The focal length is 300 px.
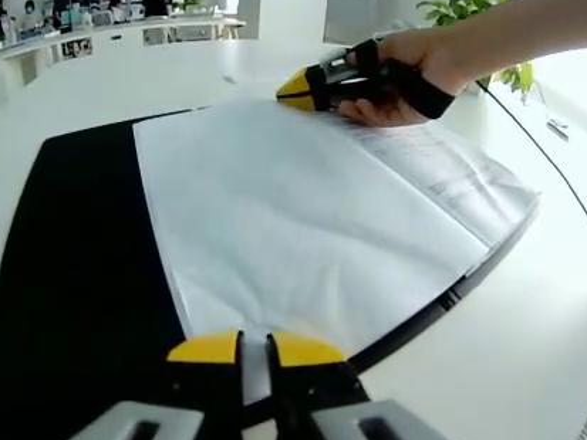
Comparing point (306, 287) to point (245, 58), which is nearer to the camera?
point (306, 287)

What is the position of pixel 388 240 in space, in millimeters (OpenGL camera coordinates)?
(59, -13, -179)

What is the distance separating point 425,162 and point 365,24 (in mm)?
3321

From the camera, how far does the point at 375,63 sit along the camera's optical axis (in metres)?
0.27

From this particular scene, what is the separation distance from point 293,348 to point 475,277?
140 mm

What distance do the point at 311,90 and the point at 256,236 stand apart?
21.5 cm

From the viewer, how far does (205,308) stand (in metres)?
0.13

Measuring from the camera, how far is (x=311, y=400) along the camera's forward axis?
7.0 centimetres

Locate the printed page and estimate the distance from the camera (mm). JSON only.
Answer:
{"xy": [435, 161], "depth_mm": 267}

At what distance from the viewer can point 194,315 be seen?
0.13 metres

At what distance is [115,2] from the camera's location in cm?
303.3

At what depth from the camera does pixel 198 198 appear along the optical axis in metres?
0.19

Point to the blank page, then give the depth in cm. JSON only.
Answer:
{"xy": [293, 210], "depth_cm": 19.3}

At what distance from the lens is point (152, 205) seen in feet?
0.60

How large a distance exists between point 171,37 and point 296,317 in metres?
4.57

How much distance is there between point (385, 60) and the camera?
26.7cm

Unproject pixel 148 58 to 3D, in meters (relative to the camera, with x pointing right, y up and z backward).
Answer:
(-0.341, 0.387, -0.582)

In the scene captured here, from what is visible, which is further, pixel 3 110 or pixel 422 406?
pixel 3 110

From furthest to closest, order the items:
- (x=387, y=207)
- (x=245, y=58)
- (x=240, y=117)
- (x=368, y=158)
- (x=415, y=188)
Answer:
1. (x=245, y=58)
2. (x=240, y=117)
3. (x=368, y=158)
4. (x=415, y=188)
5. (x=387, y=207)
